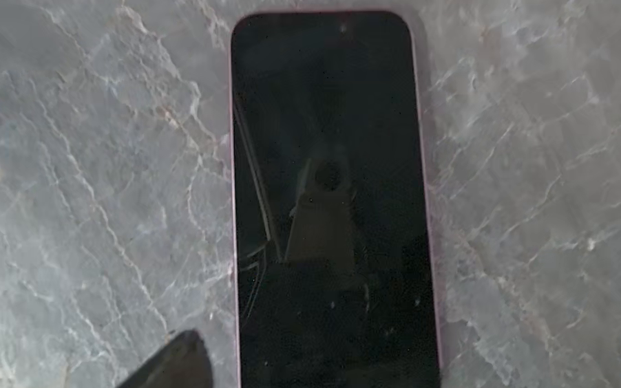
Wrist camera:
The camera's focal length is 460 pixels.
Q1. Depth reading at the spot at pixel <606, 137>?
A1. 18.9 centimeters

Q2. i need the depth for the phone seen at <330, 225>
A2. 18.4 centimeters

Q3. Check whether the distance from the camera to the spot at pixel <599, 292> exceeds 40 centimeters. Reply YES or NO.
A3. NO

